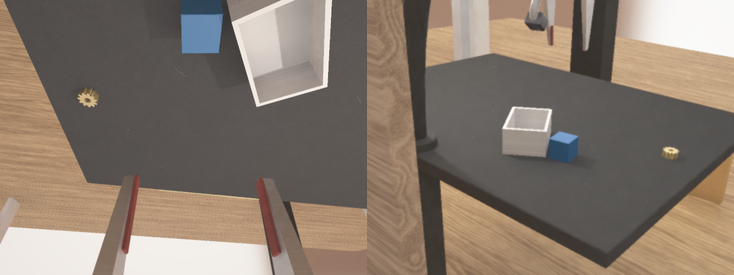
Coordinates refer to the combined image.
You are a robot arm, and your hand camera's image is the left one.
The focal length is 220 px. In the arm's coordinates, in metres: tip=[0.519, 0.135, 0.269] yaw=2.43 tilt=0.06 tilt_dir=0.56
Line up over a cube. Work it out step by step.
Cube: at (201, 26)
Where the gripper would land: (196, 20)
Offset right in the image ≈ 0.006 m
Offset up in the image ≈ -0.005 m
Image right, in the arm's axes = (cos(yaw), sin(yaw)) = (cos(2.43), sin(2.43)) = (-0.757, 0.653)
Image up, in the arm's axes = (-sin(yaw), cos(yaw)) = (-0.653, -0.757)
Move = offset right * image right + offset up * image up = 0.006 * (-0.757, 0.653) + (-0.005) * (-0.653, -0.757) = (-0.001, 0.008) m
New position = tip + move = (0.519, 0.135) + (-0.001, 0.008) = (0.518, 0.143) m
Distance to move = sqrt((-0.001)^2 + 0.008^2) = 0.008 m
Lined up to begin with (within 0.02 m)? 0.008 < 0.02, so yes
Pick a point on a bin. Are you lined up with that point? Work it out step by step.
Bin: at (282, 45)
Where the gripper would land: (196, 20)
Offset right in the image ≈ 0.122 m
Offset up in the image ≈ -0.047 m
Image right, in the arm's axes = (cos(yaw), sin(yaw)) = (cos(2.43), sin(2.43)) = (-0.757, 0.653)
Image up, in the arm's axes = (-sin(yaw), cos(yaw)) = (-0.653, -0.757)
Move = offset right * image right + offset up * image up = 0.122 * (-0.757, 0.653) + (-0.047) * (-0.653, -0.757) = (-0.062, 0.115) m
New position = tip + move = (0.519, 0.135) + (-0.062, 0.115) = (0.457, 0.250) m
Distance to move = sqrt((-0.062)^2 + 0.115^2) = 0.131 m
Lined up (within 0.02 m)? 0.131 >= 0.02, so no
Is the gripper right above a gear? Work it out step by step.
Gear: at (88, 97)
Where the gripper would land: (196, 20)
Offset right in the image ≈ -0.173 m
Offset up in the image ≈ -0.147 m
Image right, in the arm's axes = (cos(yaw), sin(yaw)) = (cos(2.43), sin(2.43)) = (-0.757, 0.653)
Image up, in the arm's axes = (-sin(yaw), cos(yaw)) = (-0.653, -0.757)
Move = offset right * image right + offset up * image up = -0.173 * (-0.757, 0.653) + (-0.147) * (-0.653, -0.757) = (0.227, -0.002) m
New position = tip + move = (0.519, 0.135) + (0.227, -0.002) = (0.746, 0.133) m
Distance to move = sqrt(0.227^2 + (-0.002)^2) = 0.227 m
Lined up (within 0.02 m)? 0.227 >= 0.02, so no
